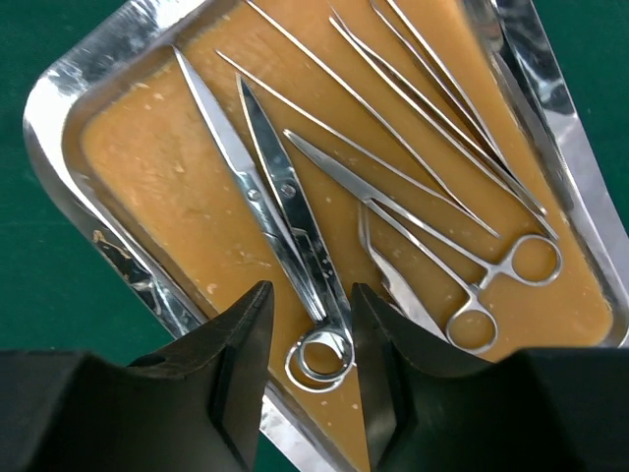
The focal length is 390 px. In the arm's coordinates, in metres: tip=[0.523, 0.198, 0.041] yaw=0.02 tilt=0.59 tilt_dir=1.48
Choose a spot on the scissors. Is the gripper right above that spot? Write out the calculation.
Scissors: pixel (357, 186)
Spot straight below the gripper: (302, 266)
Gap right in the picture ~ 0.024 m
Gap up in the picture ~ 0.034 m
Picture right, in the arm's axes = (cos(yaw), sin(yaw)) = (cos(0.02), sin(0.02)) = (1.000, 0.020)
Picture up, in the arm's axes = (-sin(yaw), cos(yaw)) = (-0.020, 1.000)
Move = gap right * picture right + gap up * picture up = 0.024 * (1.000, 0.020) + 0.034 * (-0.020, 1.000) = (0.023, 0.034) m
New position = tip + move = (0.523, 0.198) + (0.023, 0.034) = (0.546, 0.232) m
Distance to move = sqrt(0.023**2 + 0.034**2) = 0.041 m
Lined up (within 0.02 m)? 0.041 >= 0.02, so no
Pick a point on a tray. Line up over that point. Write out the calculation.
Tray: pixel (123, 49)
Spot straight below the gripper: (302, 266)
Gap right in the picture ~ -0.063 m
Gap up in the picture ~ 0.084 m
Picture right, in the arm's axes = (cos(yaw), sin(yaw)) = (cos(0.02), sin(0.02)) = (1.000, 0.020)
Picture up, in the arm's axes = (-sin(yaw), cos(yaw)) = (-0.020, 1.000)
Move = gap right * picture right + gap up * picture up = -0.063 * (1.000, 0.020) + 0.084 * (-0.020, 1.000) = (-0.065, 0.083) m
New position = tip + move = (0.523, 0.198) + (-0.065, 0.083) = (0.458, 0.281) m
Distance to move = sqrt((-0.065)**2 + 0.083**2) = 0.105 m
Lined up before the move (within 0.02 m)? 0.105 >= 0.02, so no
